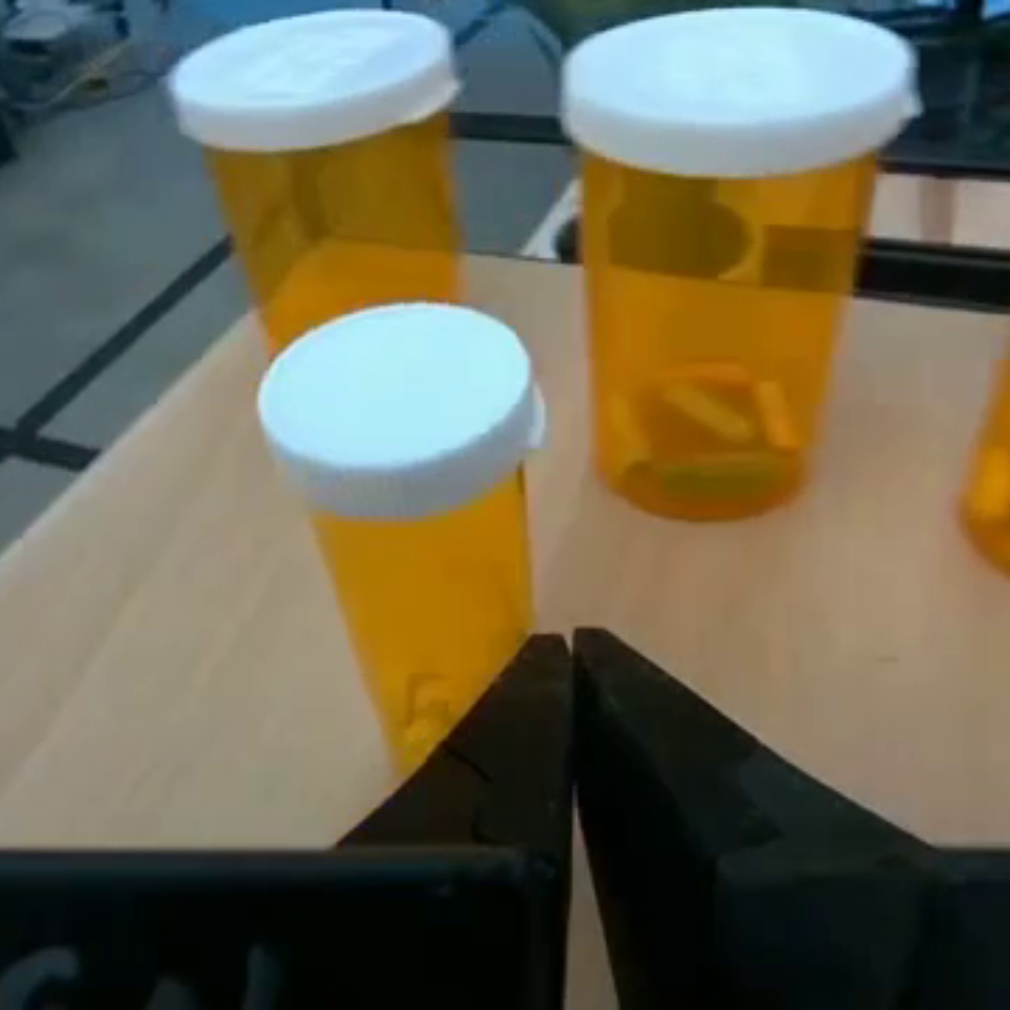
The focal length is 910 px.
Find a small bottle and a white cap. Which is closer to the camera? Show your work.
Small bottle: pixel (312, 96), depth: about 13.4 cm
White cap: pixel (711, 93), depth: about 11.4 cm
Comparison: 11.4 < 13.4
Closer to the camera: white cap
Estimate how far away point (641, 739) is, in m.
0.08
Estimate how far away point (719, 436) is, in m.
0.14
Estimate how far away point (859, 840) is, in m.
0.06
